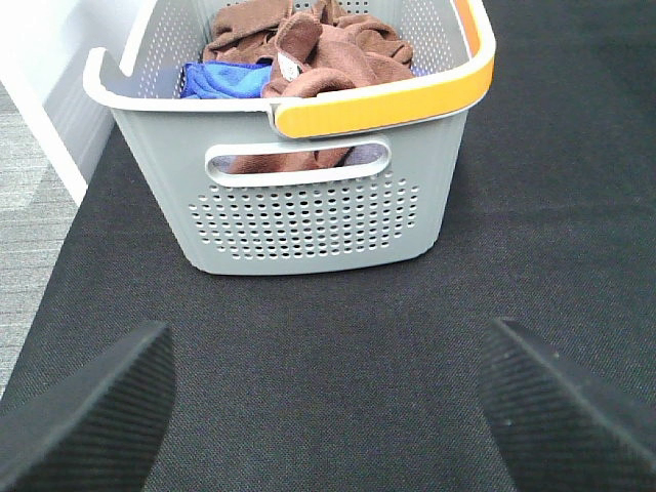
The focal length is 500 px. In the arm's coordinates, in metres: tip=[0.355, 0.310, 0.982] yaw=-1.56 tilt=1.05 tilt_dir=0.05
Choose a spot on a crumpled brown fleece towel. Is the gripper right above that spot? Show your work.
Crumpled brown fleece towel: at (309, 49)
Where the gripper would land: below the picture
Error right in the picture ≈ -0.023 m
Error up in the picture ≈ 0.379 m
Picture right, in the arm's axes = (cos(yaw), sin(yaw)) = (cos(-1.56), sin(-1.56)) = (0.011, -1.000)
Picture up, in the arm's axes = (-sin(yaw), cos(yaw)) = (1.000, 0.011)
Move = error right × picture right + error up × picture up = -0.023 × (0.011, -1.000) + 0.379 × (1.000, 0.011) = (0.379, 0.027) m
Target = tip + move = (0.355, 0.310) + (0.379, 0.027) = (0.734, 0.337) m
Distance to move = √(0.379² + 0.027²) = 0.380 m
Lined up (within 0.02 m)? 0.380 ≥ 0.02, so no
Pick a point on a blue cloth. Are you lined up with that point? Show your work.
Blue cloth: at (217, 81)
Where the gripper would land: below the picture
Error right in the picture ≈ -0.115 m
Error up in the picture ≈ 0.375 m
Picture right, in the arm's axes = (cos(yaw), sin(yaw)) = (cos(-1.56), sin(-1.56)) = (0.011, -1.000)
Picture up, in the arm's axes = (-sin(yaw), cos(yaw)) = (1.000, 0.011)
Move = error right × picture right + error up × picture up = -0.115 × (0.011, -1.000) + 0.375 × (1.000, 0.011) = (0.374, 0.119) m
Target = tip + move = (0.355, 0.310) + (0.374, 0.119) = (0.729, 0.429) m
Distance to move = √(0.374² + 0.119²) = 0.392 m
Lined up (within 0.02 m)? 0.392 ≥ 0.02, so no
